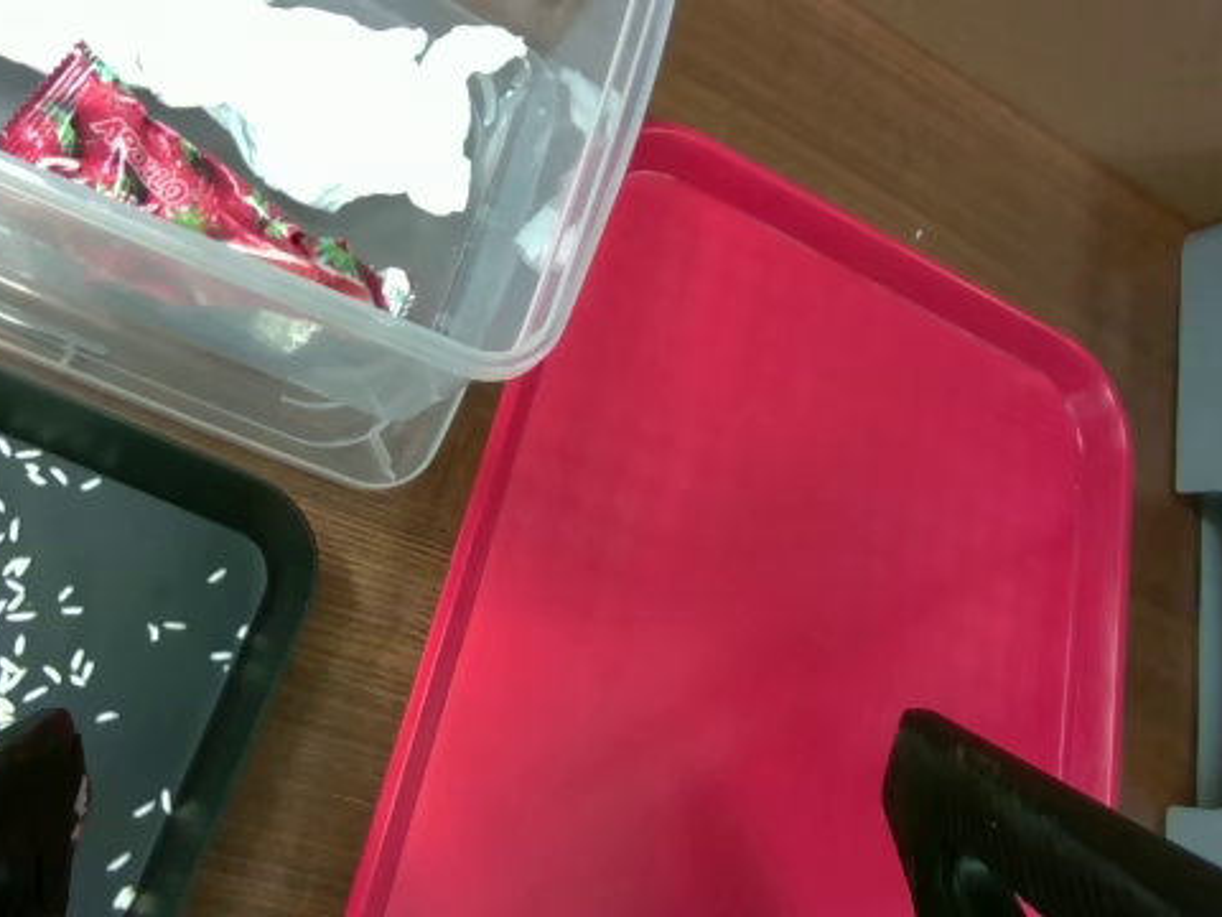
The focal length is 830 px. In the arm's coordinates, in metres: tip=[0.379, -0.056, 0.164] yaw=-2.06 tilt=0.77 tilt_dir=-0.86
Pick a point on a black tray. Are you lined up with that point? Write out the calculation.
Black tray: at (260, 551)
Spot straight below the gripper: (302, 699)
Gap right in the image: about -0.016 m
Gap up in the image: about 0.045 m
Image right, in the arm's axes = (cos(yaw), sin(yaw)) = (cos(-2.06), sin(-2.06)) = (-0.470, -0.883)
Image up, in the arm's axes = (-sin(yaw), cos(yaw)) = (0.883, -0.470)
Move = gap right * image right + gap up * image up = -0.016 * (-0.470, -0.883) + 0.045 * (0.883, -0.470) = (0.047, -0.007) m
Target = tip + move = (0.379, -0.056) + (0.047, -0.007) = (0.426, -0.063) m
Distance to move = sqrt(0.047^2 + (-0.007)^2) = 0.048 m
Lined up (within 0.02 m)? 0.048 >= 0.02, so no
